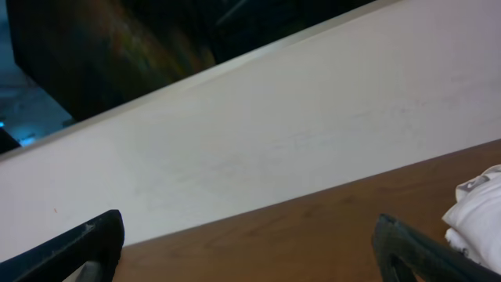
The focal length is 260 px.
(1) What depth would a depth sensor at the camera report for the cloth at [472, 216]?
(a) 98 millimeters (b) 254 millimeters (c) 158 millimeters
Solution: (b)
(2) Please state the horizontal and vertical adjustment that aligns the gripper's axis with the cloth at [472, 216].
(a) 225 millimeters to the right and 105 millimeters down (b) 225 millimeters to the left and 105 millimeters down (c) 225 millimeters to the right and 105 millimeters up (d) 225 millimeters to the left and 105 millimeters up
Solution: (a)
